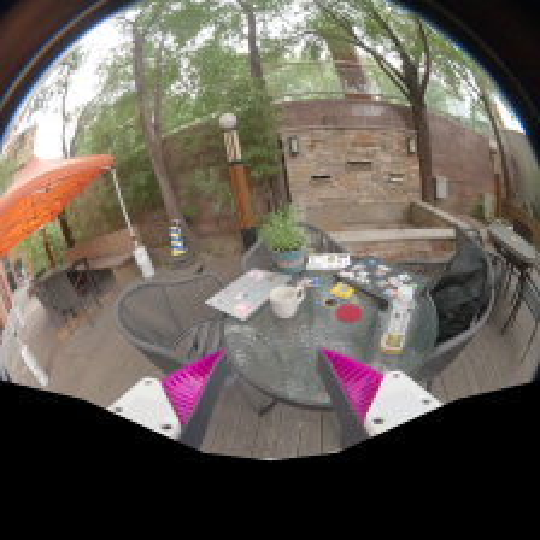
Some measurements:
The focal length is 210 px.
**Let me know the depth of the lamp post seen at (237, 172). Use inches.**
100.7 inches.

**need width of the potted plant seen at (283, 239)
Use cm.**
17.0 centimeters.

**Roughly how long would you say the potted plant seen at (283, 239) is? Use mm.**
296 millimeters.

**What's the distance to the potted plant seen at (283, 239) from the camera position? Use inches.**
35.8 inches.

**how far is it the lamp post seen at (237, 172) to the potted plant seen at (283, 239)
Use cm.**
207.0 centimeters.

